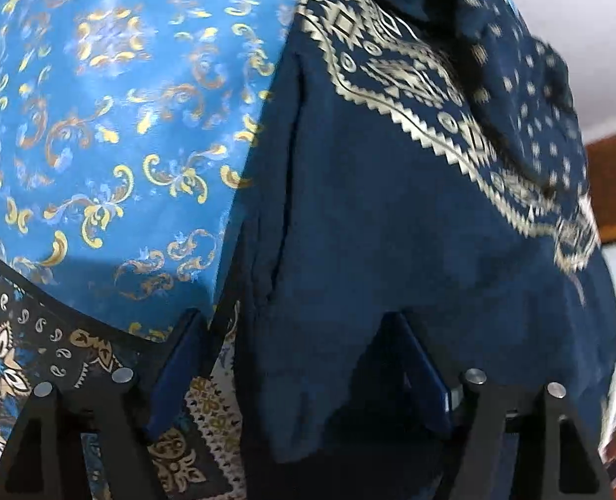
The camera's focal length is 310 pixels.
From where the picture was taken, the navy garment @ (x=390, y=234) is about 11.9 cm away.
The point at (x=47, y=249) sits 7.9 cm from the camera.
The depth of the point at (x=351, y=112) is 12.3 cm.
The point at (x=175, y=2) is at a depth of 8.8 cm.
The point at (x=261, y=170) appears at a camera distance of 11.1 cm.
